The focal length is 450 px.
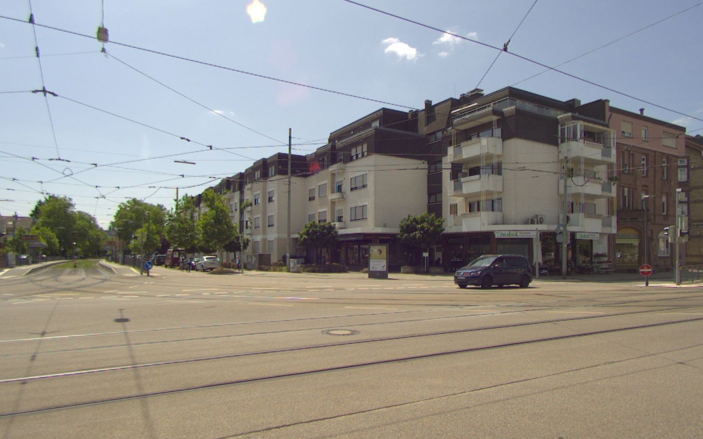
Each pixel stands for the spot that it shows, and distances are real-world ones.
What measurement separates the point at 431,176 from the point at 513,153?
30.3 ft

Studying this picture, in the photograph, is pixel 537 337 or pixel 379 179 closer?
pixel 537 337

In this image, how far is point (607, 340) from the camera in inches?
300

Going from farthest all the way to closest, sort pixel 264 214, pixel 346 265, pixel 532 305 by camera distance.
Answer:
1. pixel 264 214
2. pixel 346 265
3. pixel 532 305

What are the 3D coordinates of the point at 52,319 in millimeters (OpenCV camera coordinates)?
(-6057, 1932, 8759)

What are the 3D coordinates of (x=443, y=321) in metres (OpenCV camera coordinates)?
(1.92, 2.06, 9.34)

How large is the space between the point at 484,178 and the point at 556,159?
742 cm

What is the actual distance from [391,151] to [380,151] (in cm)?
134

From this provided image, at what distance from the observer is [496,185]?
35.2m

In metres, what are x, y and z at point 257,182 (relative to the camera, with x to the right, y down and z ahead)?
(-11.30, -4.24, 53.50)

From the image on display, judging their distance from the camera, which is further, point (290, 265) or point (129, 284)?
point (290, 265)

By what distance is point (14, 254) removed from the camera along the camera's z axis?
4674 cm

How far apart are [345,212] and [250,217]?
1653 centimetres

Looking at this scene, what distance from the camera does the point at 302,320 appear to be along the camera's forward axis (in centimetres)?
933

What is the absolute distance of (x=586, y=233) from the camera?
119 feet

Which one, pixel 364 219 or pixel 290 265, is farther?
pixel 364 219

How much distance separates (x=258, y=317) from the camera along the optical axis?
977 centimetres

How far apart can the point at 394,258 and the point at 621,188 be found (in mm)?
22336

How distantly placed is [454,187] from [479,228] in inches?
151

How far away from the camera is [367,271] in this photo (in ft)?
104

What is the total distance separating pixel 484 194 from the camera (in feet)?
121

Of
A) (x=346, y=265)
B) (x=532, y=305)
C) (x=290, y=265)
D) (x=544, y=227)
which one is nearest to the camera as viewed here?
(x=532, y=305)

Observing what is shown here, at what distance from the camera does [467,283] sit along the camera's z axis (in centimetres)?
2260
